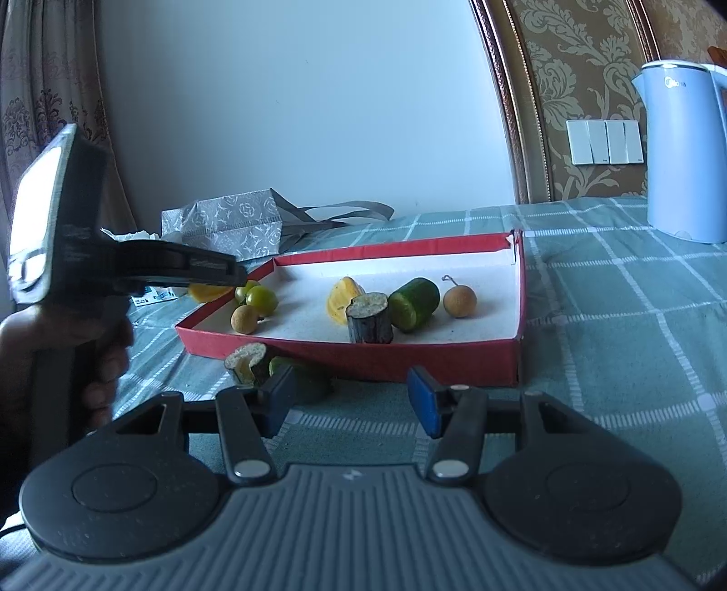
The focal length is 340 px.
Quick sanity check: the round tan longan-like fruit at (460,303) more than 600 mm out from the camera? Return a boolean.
False

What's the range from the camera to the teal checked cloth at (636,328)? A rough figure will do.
Roughly 183 mm

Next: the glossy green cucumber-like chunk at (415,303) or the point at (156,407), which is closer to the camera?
The point at (156,407)

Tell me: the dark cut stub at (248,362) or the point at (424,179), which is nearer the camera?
The dark cut stub at (248,362)

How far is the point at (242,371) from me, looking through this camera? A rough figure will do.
Roughly 223 mm

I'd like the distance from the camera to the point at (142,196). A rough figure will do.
Roughly 1031 mm

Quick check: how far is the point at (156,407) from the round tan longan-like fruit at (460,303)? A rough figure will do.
Roughly 227 mm

